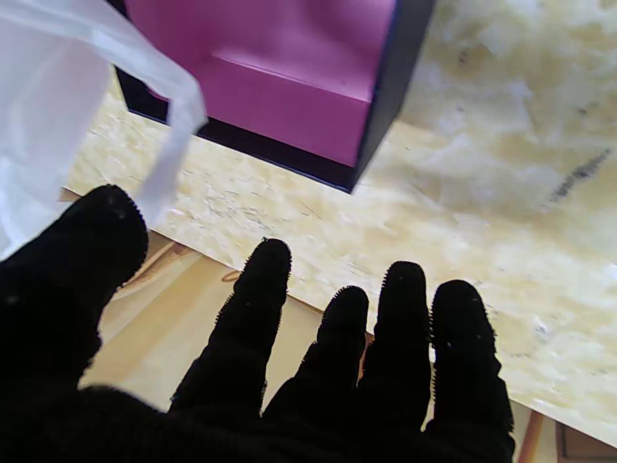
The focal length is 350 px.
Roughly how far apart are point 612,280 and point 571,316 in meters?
0.040

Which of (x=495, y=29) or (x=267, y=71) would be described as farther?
(x=267, y=71)

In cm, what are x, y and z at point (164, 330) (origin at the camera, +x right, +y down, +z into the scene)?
(-15.5, 10.6, 36.2)

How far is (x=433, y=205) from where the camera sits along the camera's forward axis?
0.763 ft

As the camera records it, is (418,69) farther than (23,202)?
Yes

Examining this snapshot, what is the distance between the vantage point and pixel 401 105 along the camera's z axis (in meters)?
0.188

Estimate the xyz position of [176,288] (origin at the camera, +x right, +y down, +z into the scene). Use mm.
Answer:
(-155, 66, 397)

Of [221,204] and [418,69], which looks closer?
[418,69]

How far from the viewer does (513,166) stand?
0.641 feet

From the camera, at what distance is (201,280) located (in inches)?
16.06

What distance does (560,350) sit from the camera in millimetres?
269

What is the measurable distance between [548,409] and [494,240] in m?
0.199

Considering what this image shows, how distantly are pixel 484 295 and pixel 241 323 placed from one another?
0.696ft

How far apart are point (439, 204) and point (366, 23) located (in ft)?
0.372

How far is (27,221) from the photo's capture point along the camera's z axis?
0.124 meters

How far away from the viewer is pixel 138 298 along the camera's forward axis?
0.382 meters

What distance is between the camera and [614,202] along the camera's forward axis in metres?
0.186

